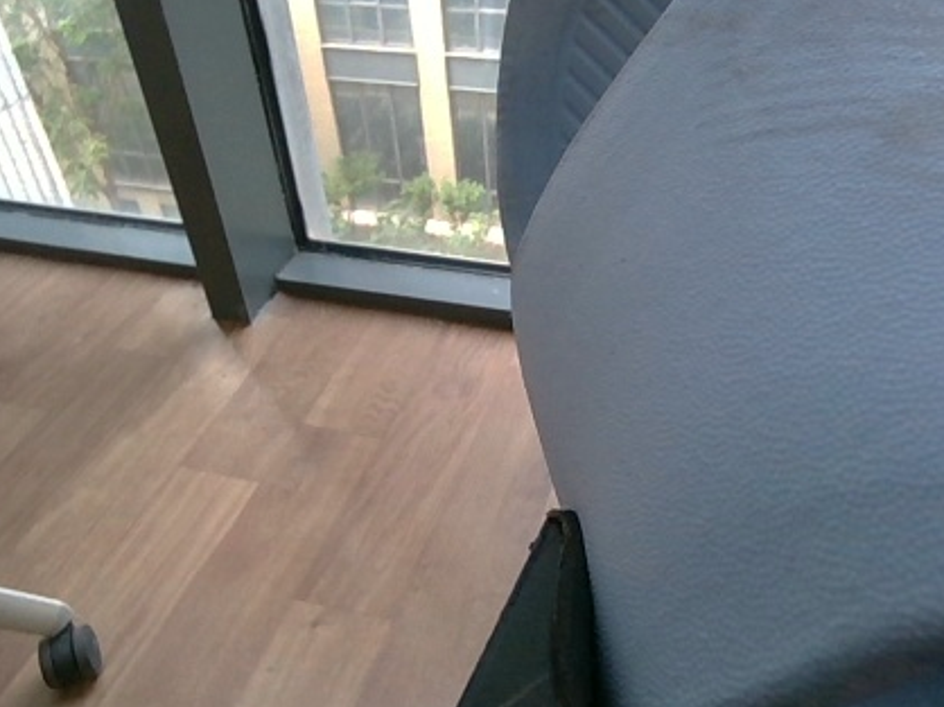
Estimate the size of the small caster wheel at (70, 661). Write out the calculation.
Physical span ≈ 4.9 cm
Edge pixels: (61, 631), (78, 683)
Span in the image = √((78 − 61)² + (683 − 631)²) = 55 px
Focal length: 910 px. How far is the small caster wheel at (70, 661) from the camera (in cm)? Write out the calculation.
Distance from the camera = focal length × physical span / span in the image = 910 × 4.9 / 55 = 81.1 cm
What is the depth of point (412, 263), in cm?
133.7
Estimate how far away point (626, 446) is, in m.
0.083
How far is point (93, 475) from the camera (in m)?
1.015
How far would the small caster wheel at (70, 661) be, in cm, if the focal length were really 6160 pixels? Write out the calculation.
Distance from the camera = focal length × physical span / span in the image = 6160 × 4.9 / 55 = 548.8 cm
